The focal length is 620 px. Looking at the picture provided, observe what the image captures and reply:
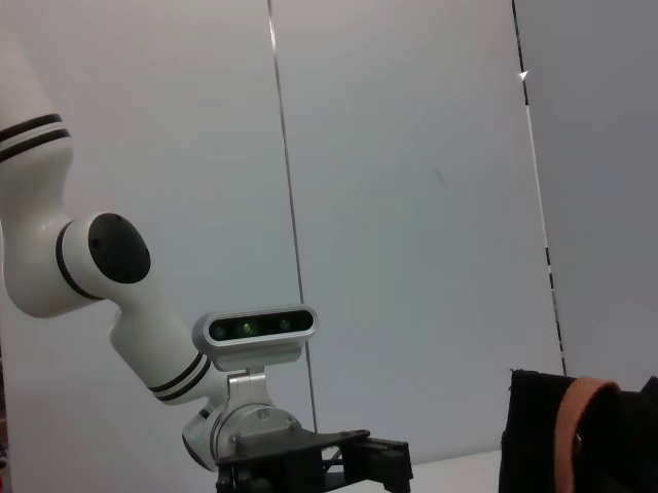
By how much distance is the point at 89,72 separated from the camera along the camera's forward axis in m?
0.893

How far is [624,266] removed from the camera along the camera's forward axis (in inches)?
35.26

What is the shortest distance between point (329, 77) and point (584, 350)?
58.3cm

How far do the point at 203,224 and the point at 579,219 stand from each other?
1.870 feet

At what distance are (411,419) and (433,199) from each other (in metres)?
0.345

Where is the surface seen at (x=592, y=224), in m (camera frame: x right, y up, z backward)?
(0.385, 0.035, -0.940)

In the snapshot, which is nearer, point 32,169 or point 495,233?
point 32,169

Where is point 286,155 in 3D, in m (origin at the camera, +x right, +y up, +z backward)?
(-0.076, 0.141, -0.945)

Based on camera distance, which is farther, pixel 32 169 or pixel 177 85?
pixel 177 85

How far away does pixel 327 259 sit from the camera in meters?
0.947

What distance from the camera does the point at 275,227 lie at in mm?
933

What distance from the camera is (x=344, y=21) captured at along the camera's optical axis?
97.7 centimetres

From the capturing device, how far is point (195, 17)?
92.9 centimetres

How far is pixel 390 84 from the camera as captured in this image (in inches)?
38.83

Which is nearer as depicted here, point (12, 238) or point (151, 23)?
point (12, 238)

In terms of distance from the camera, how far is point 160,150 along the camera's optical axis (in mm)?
907

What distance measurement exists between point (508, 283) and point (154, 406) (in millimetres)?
572

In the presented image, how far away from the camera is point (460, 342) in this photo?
0.988 metres

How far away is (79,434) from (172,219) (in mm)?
320

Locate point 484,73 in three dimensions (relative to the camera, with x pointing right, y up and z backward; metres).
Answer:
(0.243, 0.285, -1.022)

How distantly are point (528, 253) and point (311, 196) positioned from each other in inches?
14.60
